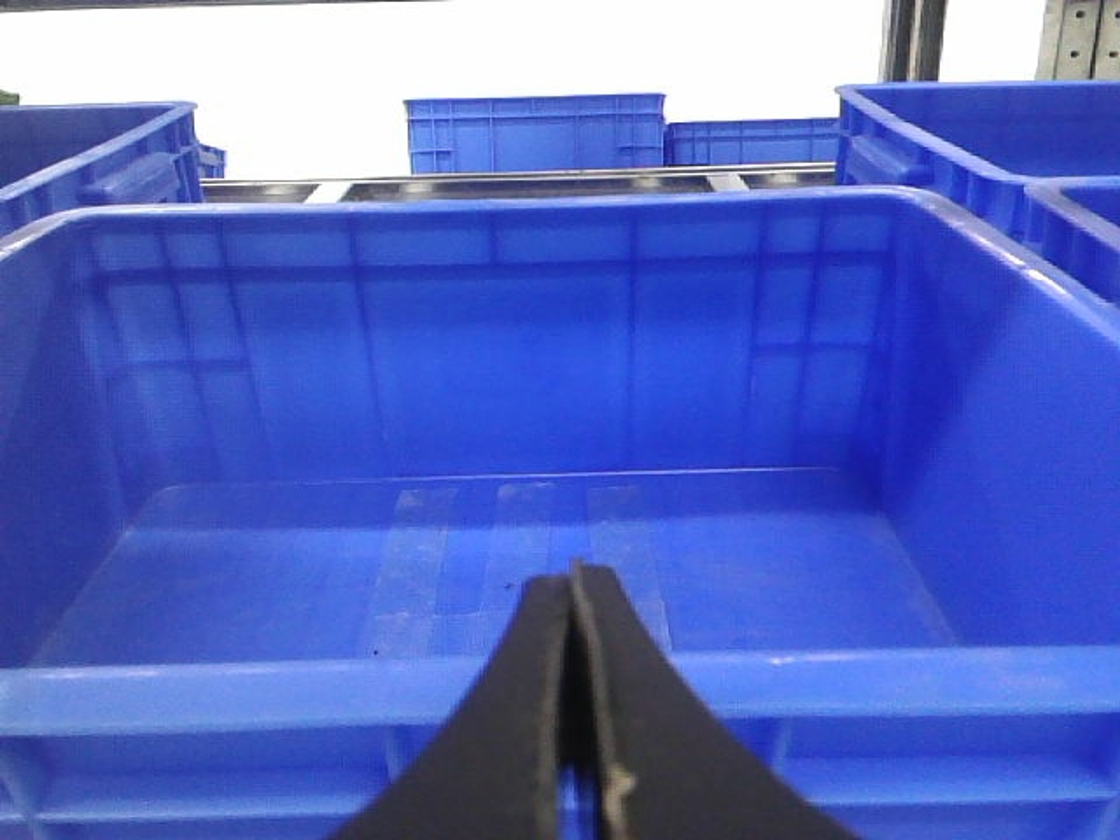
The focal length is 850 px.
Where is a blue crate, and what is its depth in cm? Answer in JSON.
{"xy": [543, 132], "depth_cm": 123.6}
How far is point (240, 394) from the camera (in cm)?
45.0
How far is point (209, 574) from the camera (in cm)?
41.2
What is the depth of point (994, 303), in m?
0.329
